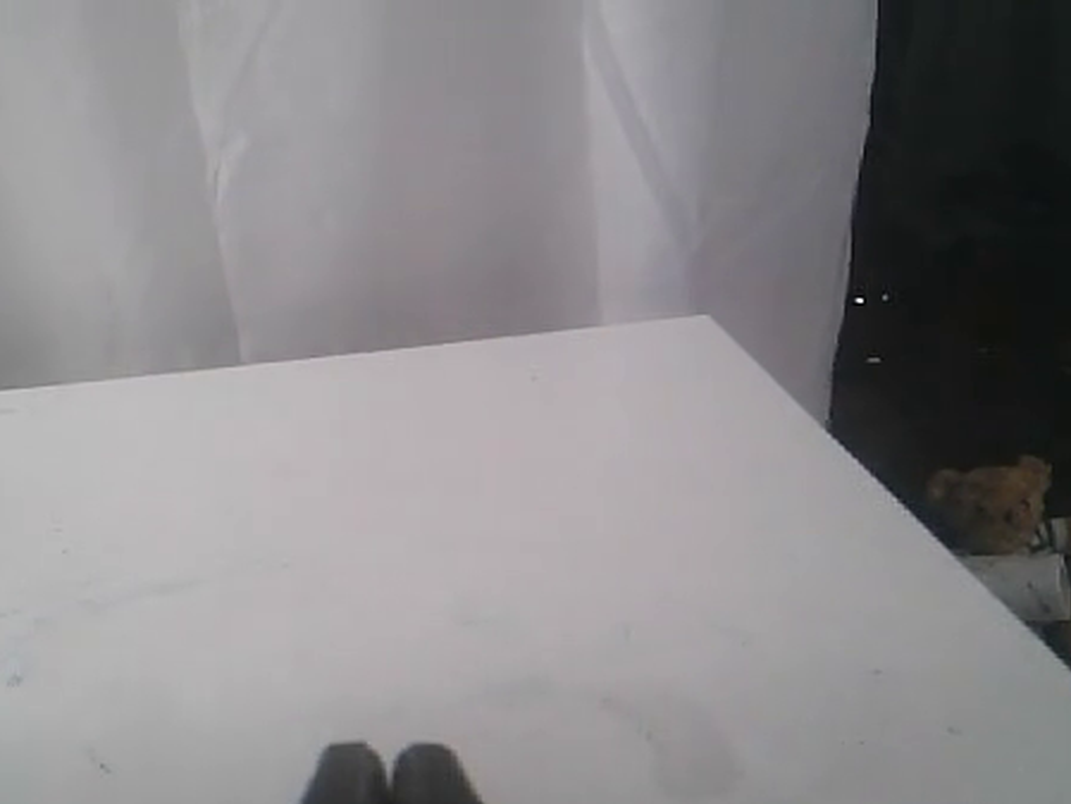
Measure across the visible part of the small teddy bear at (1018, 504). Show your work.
Real size ≈ 13.5 cm
Endpoints: (1018, 464), (1018, 552)
Size in the image = 552 - 464 = 88 px
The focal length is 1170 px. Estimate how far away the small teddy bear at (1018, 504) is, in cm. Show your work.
Distance from the camera = focal length · real size / size in the image = 1170 · 13.5 / 88 = 179.5 cm
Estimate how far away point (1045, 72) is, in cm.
210.0
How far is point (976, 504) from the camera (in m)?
1.705
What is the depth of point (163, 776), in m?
0.409
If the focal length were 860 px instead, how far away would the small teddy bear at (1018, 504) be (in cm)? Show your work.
Distance from the camera = focal length · real size / size in the image = 860 · 13.5 / 88 = 131.9 cm
